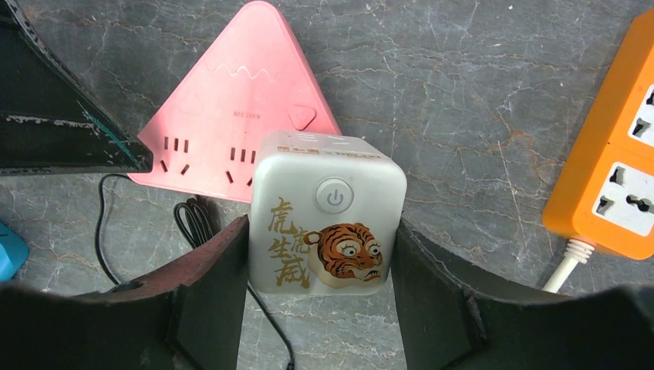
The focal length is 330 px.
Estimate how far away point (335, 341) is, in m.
0.226
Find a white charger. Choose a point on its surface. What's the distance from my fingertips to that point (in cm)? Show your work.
Where the fingertips would meet: at (321, 223), depth ≈ 15.0 cm
White charger: at (328, 183), depth ≈ 11.9 cm
Ahead = object depth − fingertip depth = 11.9 − 15.0 = -3.1 cm
Right of the fingertips ≈ 0.3 cm
Down from the fingertips ≈ -1.8 cm
Total distance = √(ahead² + right² + down²) = √((-3.1)² + 0.3² + (-1.8)²) = 3.6 cm
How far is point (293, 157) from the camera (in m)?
0.119
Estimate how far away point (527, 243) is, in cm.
22.2
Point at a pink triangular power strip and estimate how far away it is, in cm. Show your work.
Pixel: (246, 94)
Edges: (190, 193), (303, 55)
Apparent span = √((303 − 190)² + (193 − 55)²) = 178 px
Physical span ≈ 10.6 cm
Distance = focal length × physical span ÷ apparent span = 330 × 10.6 ÷ 178 = 19.7 cm
